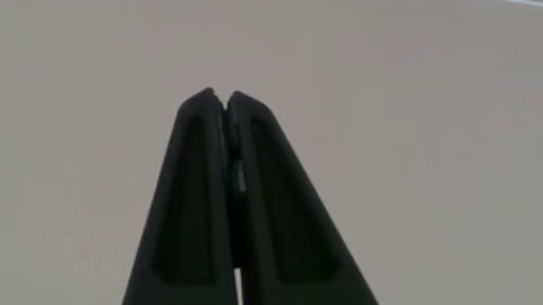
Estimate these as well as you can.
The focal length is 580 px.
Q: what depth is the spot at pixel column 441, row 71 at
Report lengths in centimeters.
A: 53.9 cm
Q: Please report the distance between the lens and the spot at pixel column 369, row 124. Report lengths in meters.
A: 0.471 m
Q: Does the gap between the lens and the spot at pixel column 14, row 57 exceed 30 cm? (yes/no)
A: yes
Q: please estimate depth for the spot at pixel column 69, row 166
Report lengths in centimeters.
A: 38.8 cm
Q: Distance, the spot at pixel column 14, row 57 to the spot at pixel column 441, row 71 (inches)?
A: 14.8 in
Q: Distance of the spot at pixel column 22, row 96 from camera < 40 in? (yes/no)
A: yes
